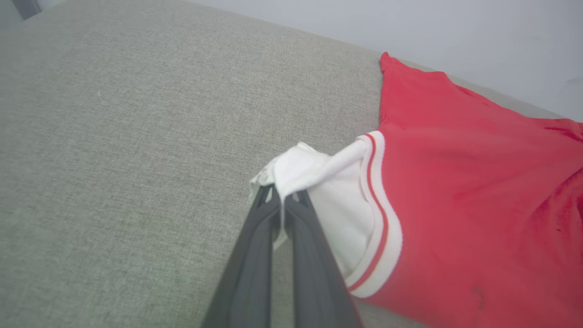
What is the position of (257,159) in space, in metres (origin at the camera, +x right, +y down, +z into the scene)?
(-0.029, -0.004, 0.187)

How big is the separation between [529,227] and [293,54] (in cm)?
32.1

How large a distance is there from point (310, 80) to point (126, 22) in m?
0.249

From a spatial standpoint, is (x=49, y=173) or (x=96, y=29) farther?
(x=96, y=29)

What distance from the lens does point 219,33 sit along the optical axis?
0.292 metres

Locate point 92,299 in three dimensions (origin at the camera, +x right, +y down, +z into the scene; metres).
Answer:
(-0.116, 0.080, 0.124)

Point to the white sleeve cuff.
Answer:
(300, 169)

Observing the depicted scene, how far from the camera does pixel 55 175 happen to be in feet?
0.489

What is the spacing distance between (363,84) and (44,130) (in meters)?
0.323

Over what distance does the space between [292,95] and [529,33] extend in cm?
63.8

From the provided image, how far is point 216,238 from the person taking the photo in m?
0.151

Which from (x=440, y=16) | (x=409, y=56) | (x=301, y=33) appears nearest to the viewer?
(x=301, y=33)

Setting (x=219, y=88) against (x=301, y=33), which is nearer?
(x=219, y=88)

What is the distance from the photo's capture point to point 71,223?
138 millimetres

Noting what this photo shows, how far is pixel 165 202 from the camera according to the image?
0.512 feet

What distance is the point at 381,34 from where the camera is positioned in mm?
520

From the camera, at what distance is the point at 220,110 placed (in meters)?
0.208

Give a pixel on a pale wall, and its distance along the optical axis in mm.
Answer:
[455, 31], 493 mm

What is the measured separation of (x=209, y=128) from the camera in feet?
0.639
